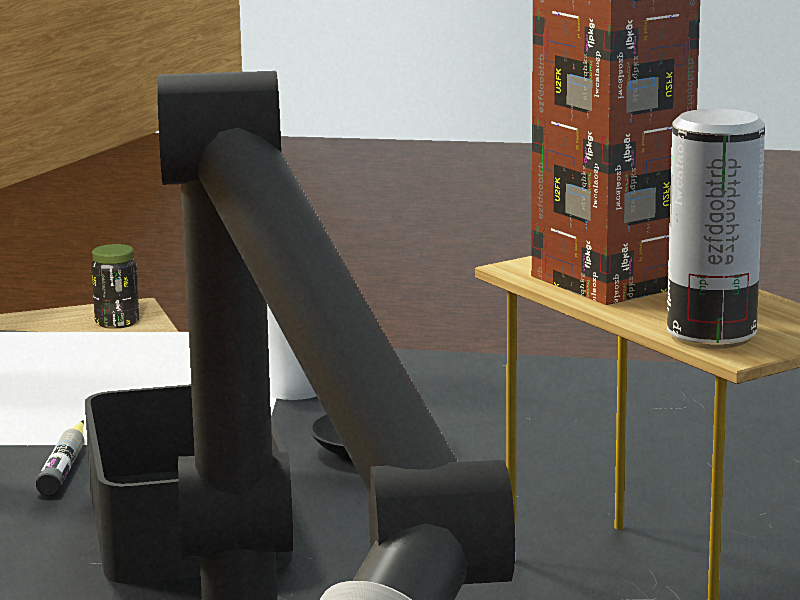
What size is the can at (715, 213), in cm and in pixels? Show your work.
Real span ≈ 13.9 cm
Opposite edges: (711, 348), (719, 109)
Span in the image = sqrt((719 - 711)^2 + (348 - 109)^2) = 239 px
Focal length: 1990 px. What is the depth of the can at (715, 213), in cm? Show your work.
Depth = focal length * real span / span in the image = 1990 * 13.9 / 239 = 115.7 cm
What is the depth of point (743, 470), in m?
1.537
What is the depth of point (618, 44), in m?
1.208
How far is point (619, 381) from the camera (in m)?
1.401
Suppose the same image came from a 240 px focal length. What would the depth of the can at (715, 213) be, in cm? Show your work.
Depth = focal length * real span / span in the image = 240 * 13.9 / 239 = 14.0 cm
